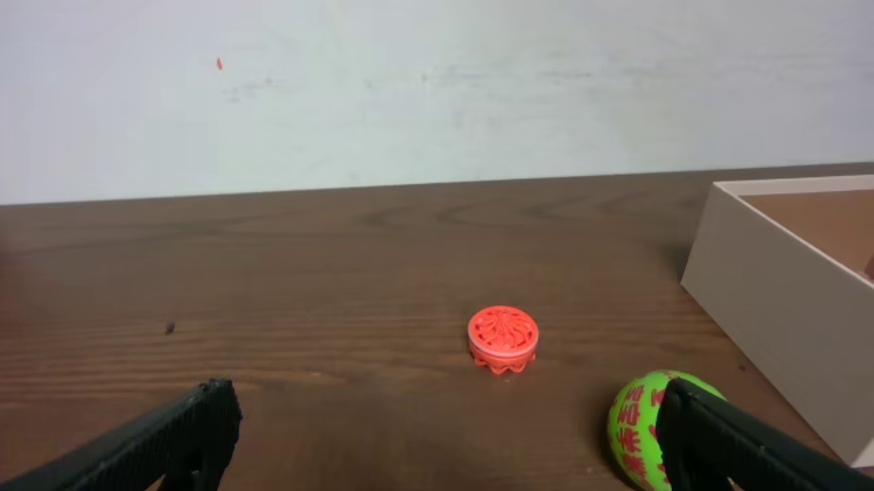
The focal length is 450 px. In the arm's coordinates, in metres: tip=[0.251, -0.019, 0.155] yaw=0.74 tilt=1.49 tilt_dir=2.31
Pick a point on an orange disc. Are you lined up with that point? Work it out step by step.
Orange disc: pixel (501, 328)
Spot straight below the gripper: below the picture
Gap right in the picture ~ 0.045 m
Gap up in the picture ~ 0.190 m
Picture right, in the arm's axes = (cos(yaw), sin(yaw)) = (cos(0.74), sin(0.74)) = (0.738, 0.674)
Picture up, in the arm's axes = (-sin(yaw), cos(yaw)) = (-0.674, 0.738)
Move = gap right * picture right + gap up * picture up = 0.045 * (0.738, 0.674) + 0.190 * (-0.674, 0.738) = (-0.095, 0.171) m
Goal = tip + move = (0.251, -0.019) + (-0.095, 0.171) = (0.156, 0.152) m
Distance to move = sqrt((-0.095)**2 + 0.171**2) = 0.196 m
Lined up (within 0.02 m)? 0.196 >= 0.02, so no
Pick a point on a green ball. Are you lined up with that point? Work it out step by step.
Green ball: pixel (635, 407)
Spot straight below the gripper: below the picture
Gap right in the picture ~ 0.103 m
Gap up in the picture ~ 0.092 m
Picture right, in the arm's axes = (cos(yaw), sin(yaw)) = (cos(0.74), sin(0.74)) = (0.738, 0.674)
Picture up, in the arm's axes = (-sin(yaw), cos(yaw)) = (-0.674, 0.738)
Move = gap right * picture right + gap up * picture up = 0.103 * (0.738, 0.674) + 0.092 * (-0.674, 0.738) = (0.014, 0.137) m
Goal = tip + move = (0.251, -0.019) + (0.014, 0.137) = (0.265, 0.118) m
Distance to move = sqrt(0.014**2 + 0.137**2) = 0.138 m
Lined up (within 0.02 m)? 0.138 >= 0.02, so no
